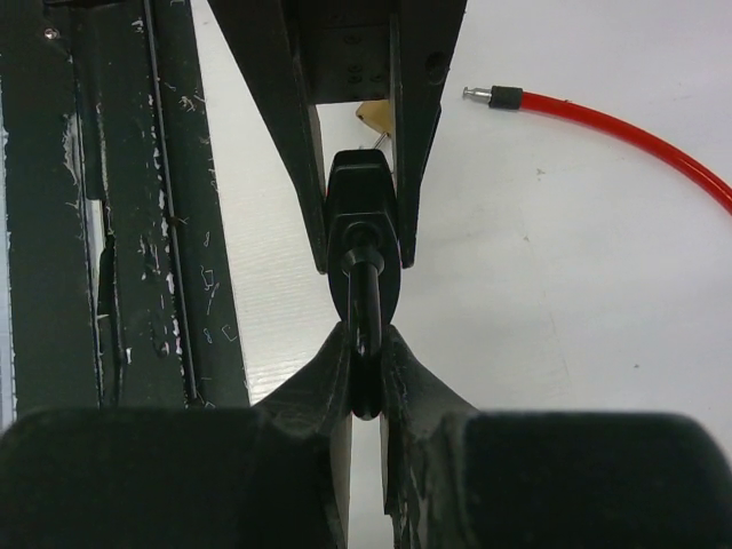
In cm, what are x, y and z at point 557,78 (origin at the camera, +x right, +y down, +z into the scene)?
(16.7, -18.0, 39.6)

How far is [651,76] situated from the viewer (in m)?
0.400

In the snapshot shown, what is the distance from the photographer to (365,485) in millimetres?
317

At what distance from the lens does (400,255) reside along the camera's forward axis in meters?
0.182

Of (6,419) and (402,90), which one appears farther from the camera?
(6,419)

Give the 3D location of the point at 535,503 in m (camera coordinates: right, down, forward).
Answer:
(0.011, 0.015, 0.030)

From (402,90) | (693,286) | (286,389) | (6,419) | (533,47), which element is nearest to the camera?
(286,389)

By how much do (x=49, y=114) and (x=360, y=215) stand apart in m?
0.354

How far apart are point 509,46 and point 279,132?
33.6 centimetres

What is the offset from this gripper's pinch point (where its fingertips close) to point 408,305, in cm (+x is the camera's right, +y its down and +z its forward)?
(3.1, 0.2, 19.7)

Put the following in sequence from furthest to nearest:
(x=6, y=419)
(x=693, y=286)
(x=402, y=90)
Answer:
(x=693, y=286) → (x=6, y=419) → (x=402, y=90)

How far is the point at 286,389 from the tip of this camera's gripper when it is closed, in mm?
61

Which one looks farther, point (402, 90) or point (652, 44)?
point (652, 44)

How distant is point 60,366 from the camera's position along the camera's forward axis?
32.4cm

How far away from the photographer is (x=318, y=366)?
0.104m

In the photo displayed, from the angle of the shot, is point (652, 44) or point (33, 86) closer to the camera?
point (33, 86)

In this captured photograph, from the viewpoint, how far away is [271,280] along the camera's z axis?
348 millimetres

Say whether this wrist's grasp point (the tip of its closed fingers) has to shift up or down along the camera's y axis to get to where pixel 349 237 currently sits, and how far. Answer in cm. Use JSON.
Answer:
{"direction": "up", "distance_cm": 3.3}

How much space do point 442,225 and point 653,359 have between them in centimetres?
19.4

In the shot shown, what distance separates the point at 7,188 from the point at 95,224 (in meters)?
0.077

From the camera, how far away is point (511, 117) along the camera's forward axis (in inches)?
15.18

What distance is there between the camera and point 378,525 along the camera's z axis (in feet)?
1.022

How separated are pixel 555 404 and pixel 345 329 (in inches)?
10.15

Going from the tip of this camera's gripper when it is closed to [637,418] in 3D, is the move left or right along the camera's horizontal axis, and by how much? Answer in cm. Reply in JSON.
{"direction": "right", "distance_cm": 2.2}

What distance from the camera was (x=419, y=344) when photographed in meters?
0.340

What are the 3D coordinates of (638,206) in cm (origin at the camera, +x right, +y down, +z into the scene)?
(22.5, -6.1, 37.2)

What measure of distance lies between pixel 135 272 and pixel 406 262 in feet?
0.832
